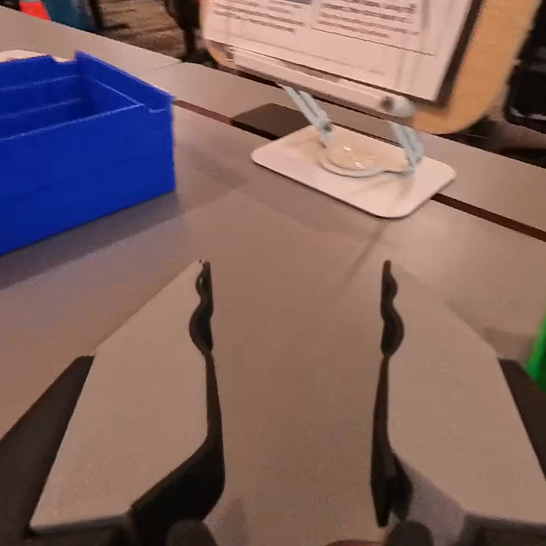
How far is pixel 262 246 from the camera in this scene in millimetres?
422

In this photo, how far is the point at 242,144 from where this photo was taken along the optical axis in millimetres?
606

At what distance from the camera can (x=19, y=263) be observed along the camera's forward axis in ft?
1.32

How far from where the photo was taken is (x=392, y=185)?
509mm

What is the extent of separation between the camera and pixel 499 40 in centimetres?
31.7

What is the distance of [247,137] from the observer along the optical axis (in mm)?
625

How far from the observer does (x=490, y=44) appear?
0.32 m

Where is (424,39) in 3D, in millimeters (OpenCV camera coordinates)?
(123, -184, 349)

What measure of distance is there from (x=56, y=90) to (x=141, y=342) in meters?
0.57

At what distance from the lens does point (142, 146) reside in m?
0.44

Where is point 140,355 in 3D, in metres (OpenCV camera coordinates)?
(-0.028, 0.018, 0.092)

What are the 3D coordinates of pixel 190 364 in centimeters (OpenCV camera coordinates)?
(-1.7, 2.0, 9.0)

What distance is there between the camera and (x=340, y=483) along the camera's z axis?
0.786 ft
